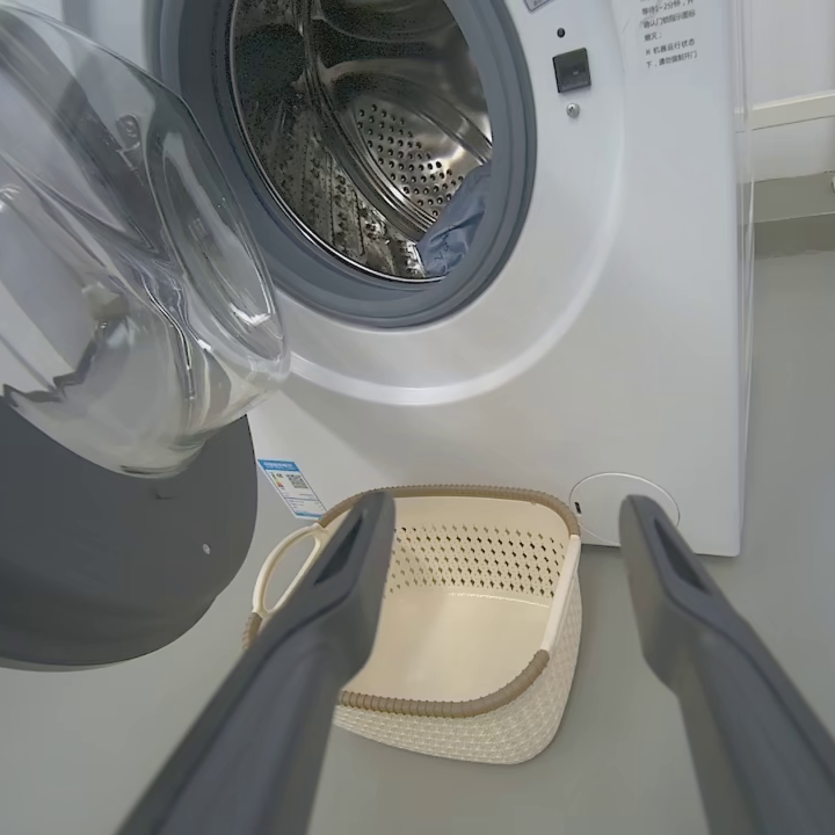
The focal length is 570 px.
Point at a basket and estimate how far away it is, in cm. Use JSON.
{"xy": [476, 639], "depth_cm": 56.3}
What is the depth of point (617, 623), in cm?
53.0
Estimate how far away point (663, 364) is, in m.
0.434
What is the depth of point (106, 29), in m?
0.430
